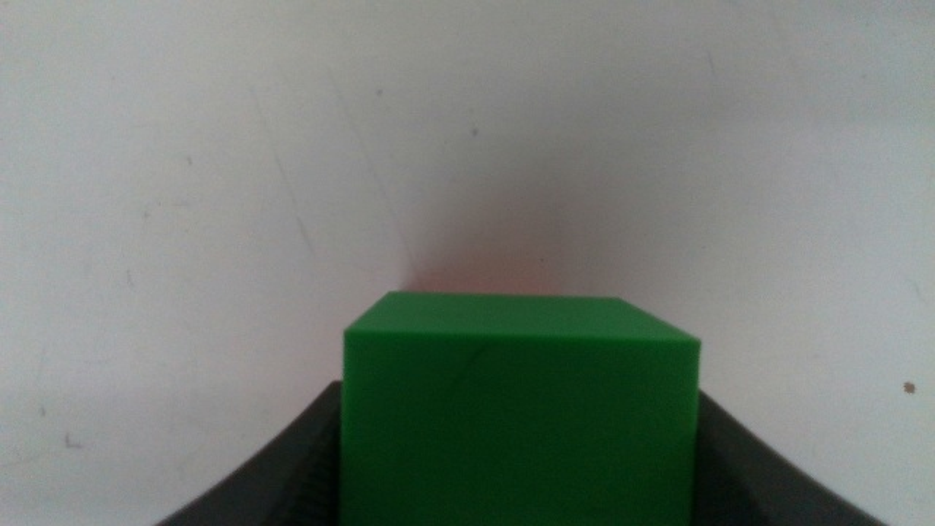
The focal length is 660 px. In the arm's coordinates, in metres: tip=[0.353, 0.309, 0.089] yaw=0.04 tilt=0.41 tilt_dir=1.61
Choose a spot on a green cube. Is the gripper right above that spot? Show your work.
Green cube: at (517, 402)
Going straight down, the gripper lands at: (504, 437)
Offset right in the picture ≈ 0.001 m
Offset up in the picture ≈ 0.009 m
Picture right, in the arm's axes = (cos(yaw), sin(yaw)) = (cos(0.04), sin(0.04)) = (0.999, 0.040)
Picture up, in the arm's axes = (-sin(yaw), cos(yaw)) = (-0.040, 0.999)
Move = offset right × picture right + offset up × picture up = 0.001 × (0.999, 0.040) + 0.009 × (-0.040, 0.999) = (0.001, 0.009) m
Goal = tip + move = (0.353, 0.309) + (0.001, 0.009) = (0.354, 0.318) m
Length of the move = √(0.001² + 0.009²) = 0.009 m
Lined up (within 0.02 m)? 0.009 < 0.02, so yes
